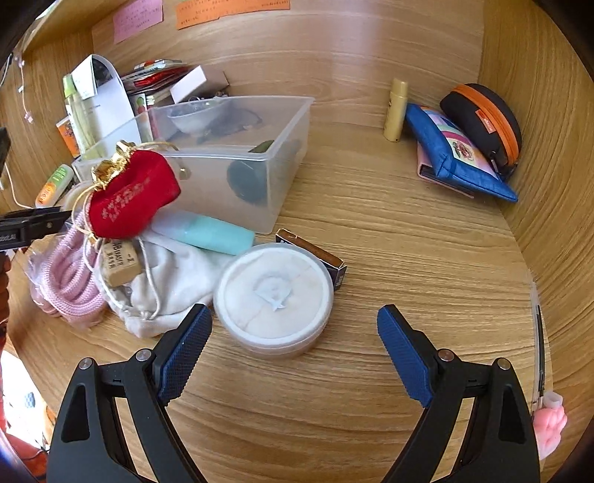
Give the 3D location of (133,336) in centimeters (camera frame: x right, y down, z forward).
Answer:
(-11.3, 6.3, 12.5)

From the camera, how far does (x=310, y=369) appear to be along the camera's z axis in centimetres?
11.8

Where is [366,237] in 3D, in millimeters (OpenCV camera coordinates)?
(60, -9, 182)

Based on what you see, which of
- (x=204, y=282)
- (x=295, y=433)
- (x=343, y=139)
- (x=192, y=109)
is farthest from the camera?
(x=343, y=139)

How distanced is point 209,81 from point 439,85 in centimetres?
36.7

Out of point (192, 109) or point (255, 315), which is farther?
point (192, 109)

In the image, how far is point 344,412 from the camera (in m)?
0.100

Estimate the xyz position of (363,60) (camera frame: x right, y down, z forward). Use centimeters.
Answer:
(10.8, -29.1, 25.6)

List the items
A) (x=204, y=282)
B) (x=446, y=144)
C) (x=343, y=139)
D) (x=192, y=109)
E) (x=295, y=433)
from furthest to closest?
(x=343, y=139) → (x=192, y=109) → (x=446, y=144) → (x=204, y=282) → (x=295, y=433)

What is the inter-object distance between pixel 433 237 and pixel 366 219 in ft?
0.217

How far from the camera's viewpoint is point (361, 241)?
17.9cm

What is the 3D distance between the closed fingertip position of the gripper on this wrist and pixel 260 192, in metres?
0.080

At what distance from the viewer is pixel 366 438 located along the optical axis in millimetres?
88

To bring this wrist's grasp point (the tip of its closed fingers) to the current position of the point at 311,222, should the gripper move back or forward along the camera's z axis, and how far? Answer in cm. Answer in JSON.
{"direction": "forward", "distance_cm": 6.4}

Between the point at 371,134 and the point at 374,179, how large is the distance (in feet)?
0.457

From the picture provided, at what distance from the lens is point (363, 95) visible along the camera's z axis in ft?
0.995

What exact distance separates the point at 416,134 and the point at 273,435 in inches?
13.45

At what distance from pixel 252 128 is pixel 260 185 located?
169 millimetres

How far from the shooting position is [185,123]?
0.274 m

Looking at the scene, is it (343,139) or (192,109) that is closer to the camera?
(192,109)

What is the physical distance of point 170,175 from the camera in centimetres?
11.9

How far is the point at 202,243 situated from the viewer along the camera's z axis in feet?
0.449

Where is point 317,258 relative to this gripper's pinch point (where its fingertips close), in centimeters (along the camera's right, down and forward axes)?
(1.4, -3.0, 0.8)

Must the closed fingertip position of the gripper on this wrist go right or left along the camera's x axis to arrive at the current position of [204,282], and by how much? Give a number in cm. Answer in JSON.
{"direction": "left", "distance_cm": 5.4}

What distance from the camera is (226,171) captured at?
0.139m

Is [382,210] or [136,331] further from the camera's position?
[382,210]

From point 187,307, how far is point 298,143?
17.4cm
